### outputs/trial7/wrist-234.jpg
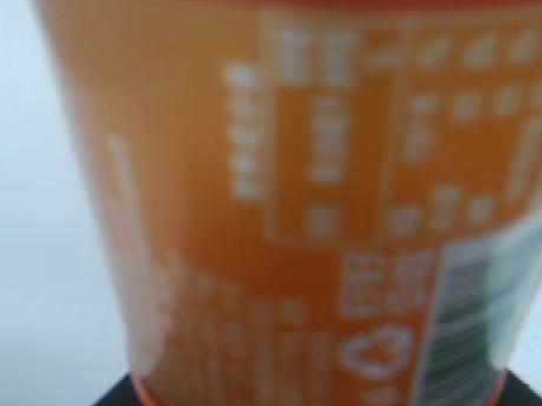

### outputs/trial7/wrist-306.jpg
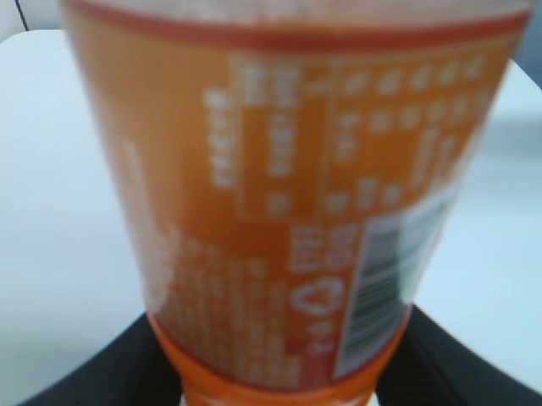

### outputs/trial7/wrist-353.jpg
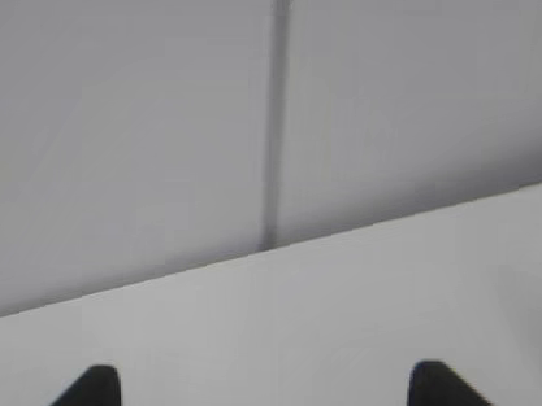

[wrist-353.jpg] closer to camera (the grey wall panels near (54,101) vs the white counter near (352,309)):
the grey wall panels
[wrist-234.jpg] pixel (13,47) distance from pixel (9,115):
0.093 meters
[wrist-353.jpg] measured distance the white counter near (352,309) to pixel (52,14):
0.232 meters
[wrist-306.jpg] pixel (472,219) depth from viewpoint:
0.255 meters
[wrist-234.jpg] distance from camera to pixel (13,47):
0.413 meters
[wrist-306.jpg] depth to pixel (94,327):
0.196 meters
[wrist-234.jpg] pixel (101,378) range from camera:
0.207 meters
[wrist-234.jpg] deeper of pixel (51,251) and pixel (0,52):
pixel (0,52)
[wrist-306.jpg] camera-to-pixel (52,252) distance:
0.230 meters
